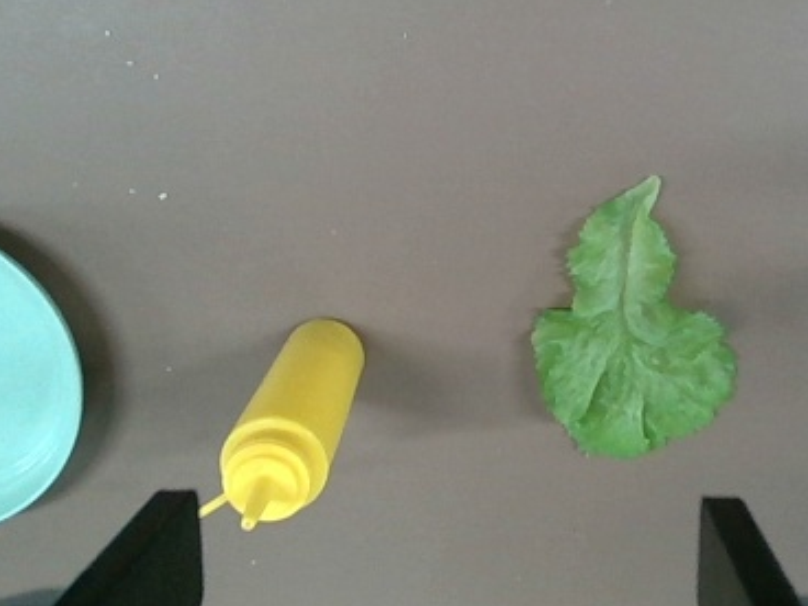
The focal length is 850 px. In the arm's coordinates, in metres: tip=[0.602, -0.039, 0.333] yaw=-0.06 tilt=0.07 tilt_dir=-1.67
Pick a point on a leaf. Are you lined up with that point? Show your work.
Leaf: at (637, 367)
Going straight down, the gripper lands at: (491, 204)
Offset right in the image ≈ 0.084 m
Offset up in the image ≈ -0.098 m
Image right, in the arm's axes = (cos(yaw), sin(yaw)) = (cos(-0.06), sin(-0.06)) = (0.998, -0.060)
Image up, in the arm's axes = (-sin(yaw), cos(yaw)) = (0.060, 0.998)
Move = offset right × image right + offset up × image up = 0.084 × (0.998, -0.060) + (-0.098) × (0.060, 0.998) = (0.078, -0.103) m
Target = tip + move = (0.602, -0.039) + (0.078, -0.103) = (0.680, -0.142) m
Length of the move = √(0.078² + (-0.103)²) = 0.129 m
Lined up (within 0.02 m)? 0.129 ≥ 0.02, so no
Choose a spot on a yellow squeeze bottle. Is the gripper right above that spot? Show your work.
Yellow squeeze bottle: at (277, 453)
Going straight down, the gripper lands at: (491, 204)
Offset right in the image ≈ -0.090 m
Offset up in the image ≈ -0.081 m
Image right, in the arm's axes = (cos(yaw), sin(yaw)) = (cos(-0.06), sin(-0.06)) = (0.998, -0.060)
Image up, in the arm's axes = (-sin(yaw), cos(yaw)) = (0.060, 0.998)
Move = offset right × image right + offset up × image up = -0.090 × (0.998, -0.060) + (-0.081) × (0.060, 0.998) = (-0.095, -0.075) m
Target = tip + move = (0.602, -0.039) + (-0.095, -0.075) = (0.507, -0.114) m
Length of the move = √((-0.095)² + (-0.075)²) = 0.121 m
Lined up (within 0.02 m)? 0.121 ≥ 0.02, so no
